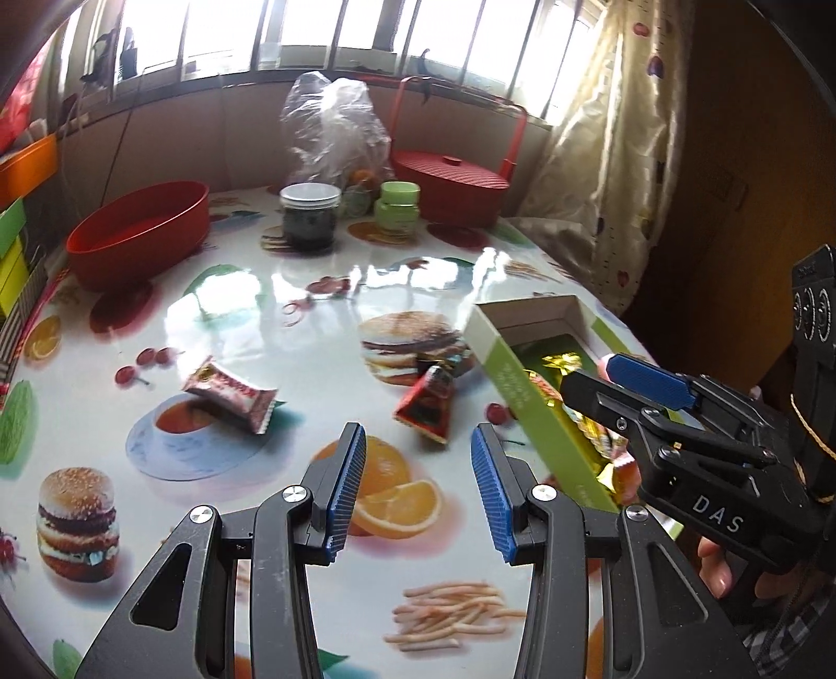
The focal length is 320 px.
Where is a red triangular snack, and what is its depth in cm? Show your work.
Position in the image: (429, 410)
Edge pixels: (418, 430), (450, 373)
Apparent span = sqrt((450 - 418)**2 + (430 - 373)**2) = 65 px
Physical span ~ 4.6 cm
Distance = focal length * physical span / apparent span = 320 * 4.6 / 65 = 22.6 cm
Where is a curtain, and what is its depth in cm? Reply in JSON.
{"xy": [617, 173], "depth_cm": 55.3}
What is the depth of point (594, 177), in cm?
63.5
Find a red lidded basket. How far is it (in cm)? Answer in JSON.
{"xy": [450, 180], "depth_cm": 41.8}
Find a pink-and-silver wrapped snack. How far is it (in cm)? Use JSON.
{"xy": [230, 397], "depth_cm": 17.7}
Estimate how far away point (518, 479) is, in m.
0.09
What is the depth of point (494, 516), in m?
0.08
